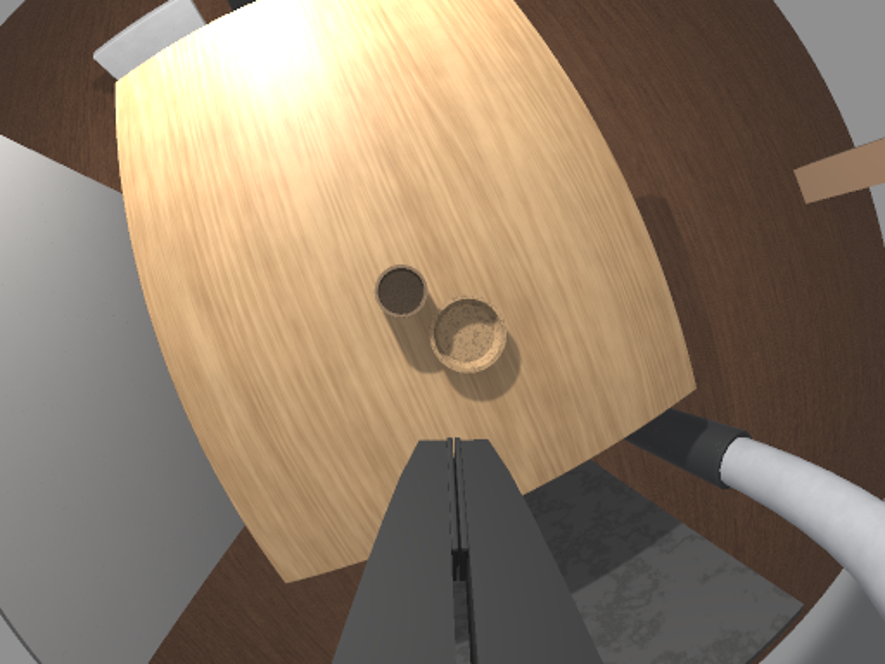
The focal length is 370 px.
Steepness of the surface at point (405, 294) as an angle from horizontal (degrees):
0
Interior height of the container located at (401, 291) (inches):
0.8
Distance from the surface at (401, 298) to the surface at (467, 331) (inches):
2.8
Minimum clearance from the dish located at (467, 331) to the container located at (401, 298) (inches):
0.5
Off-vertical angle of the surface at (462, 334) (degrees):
90
